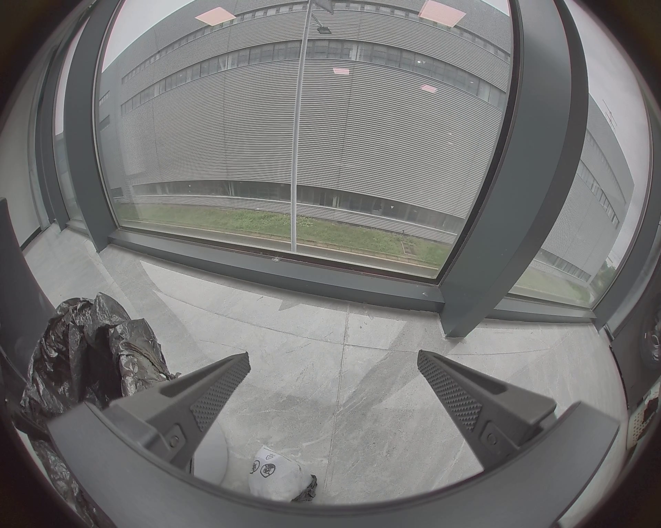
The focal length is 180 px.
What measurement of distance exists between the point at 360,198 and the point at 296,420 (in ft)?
1.502

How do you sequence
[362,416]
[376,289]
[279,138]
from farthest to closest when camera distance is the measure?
[376,289] > [279,138] > [362,416]

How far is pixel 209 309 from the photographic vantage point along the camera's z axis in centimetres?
38.9

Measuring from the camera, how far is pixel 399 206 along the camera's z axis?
385 mm

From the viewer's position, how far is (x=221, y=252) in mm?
487

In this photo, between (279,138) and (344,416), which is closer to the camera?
(344,416)

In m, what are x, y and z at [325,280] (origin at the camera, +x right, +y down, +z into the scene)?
(-0.008, 0.037, 0.444)

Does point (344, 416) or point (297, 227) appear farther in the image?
point (297, 227)

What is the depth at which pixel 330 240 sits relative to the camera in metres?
0.464

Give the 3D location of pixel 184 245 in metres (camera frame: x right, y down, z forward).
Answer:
(-0.486, -0.069, 0.499)

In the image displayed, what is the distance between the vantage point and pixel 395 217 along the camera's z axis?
1.317 ft

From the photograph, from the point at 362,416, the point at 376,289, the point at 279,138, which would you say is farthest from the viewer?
the point at 376,289

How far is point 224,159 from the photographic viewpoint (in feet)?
1.207

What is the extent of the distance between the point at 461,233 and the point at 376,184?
0.246 m

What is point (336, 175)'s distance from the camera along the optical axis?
36.8cm

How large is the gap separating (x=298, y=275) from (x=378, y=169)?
310 millimetres

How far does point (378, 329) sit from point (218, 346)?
1.174 feet

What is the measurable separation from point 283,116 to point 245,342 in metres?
0.486

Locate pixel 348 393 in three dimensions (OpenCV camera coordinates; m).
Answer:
(0.037, 0.236, 0.287)

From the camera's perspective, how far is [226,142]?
34.2cm

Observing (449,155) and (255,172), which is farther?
(255,172)

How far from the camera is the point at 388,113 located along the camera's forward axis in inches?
10.77

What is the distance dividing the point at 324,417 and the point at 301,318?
0.216m
